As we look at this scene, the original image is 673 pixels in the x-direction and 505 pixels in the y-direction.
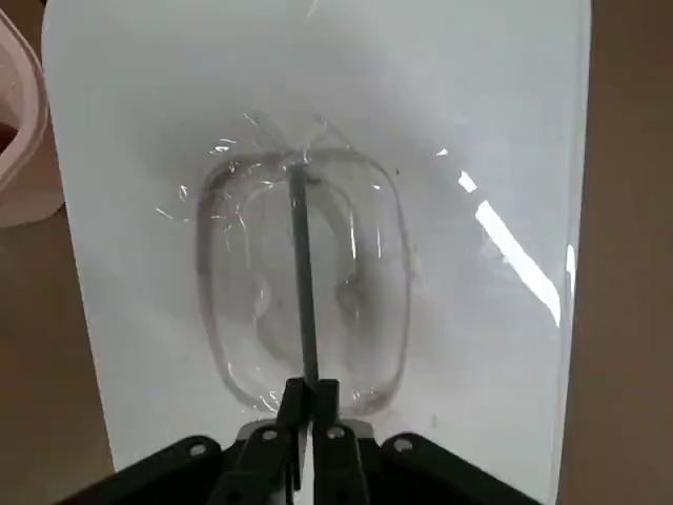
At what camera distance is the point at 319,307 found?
16.9 cm

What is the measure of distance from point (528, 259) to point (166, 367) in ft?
0.528

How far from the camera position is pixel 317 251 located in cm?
16.6

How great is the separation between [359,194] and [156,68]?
0.093 metres

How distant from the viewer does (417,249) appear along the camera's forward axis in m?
0.170

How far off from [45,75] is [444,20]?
6.00 inches

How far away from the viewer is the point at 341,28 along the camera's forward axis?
0.502 feet

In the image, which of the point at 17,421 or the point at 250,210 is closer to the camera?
the point at 250,210

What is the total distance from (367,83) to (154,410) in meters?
0.162

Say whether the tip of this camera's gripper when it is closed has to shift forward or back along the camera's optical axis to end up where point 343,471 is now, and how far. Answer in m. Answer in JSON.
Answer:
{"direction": "back", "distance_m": 0.070}

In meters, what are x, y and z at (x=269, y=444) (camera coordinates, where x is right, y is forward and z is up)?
(-0.017, 0.103, -0.048)

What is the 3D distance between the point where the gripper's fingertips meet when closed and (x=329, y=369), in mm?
18

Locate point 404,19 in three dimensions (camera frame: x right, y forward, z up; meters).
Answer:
(0.025, 0.152, 0.088)

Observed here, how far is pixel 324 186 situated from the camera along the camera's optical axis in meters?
0.165

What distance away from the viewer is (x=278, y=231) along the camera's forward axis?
16.4 cm

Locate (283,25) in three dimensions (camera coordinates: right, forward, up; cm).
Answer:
(-2.1, 15.4, 8.7)

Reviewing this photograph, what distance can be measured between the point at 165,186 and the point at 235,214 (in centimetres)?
3.1

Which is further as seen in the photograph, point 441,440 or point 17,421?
point 17,421

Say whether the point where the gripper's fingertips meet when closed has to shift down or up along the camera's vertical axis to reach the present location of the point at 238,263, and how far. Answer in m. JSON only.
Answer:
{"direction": "up", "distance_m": 0.051}

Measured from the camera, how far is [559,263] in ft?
0.585

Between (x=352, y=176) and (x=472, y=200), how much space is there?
5.1 cm

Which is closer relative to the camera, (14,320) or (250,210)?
(250,210)

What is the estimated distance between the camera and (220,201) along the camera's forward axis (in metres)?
0.166

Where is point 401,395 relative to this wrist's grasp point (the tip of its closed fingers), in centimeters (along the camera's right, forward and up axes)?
(3.6, 1.8, -0.6)

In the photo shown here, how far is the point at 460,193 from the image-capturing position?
0.167m
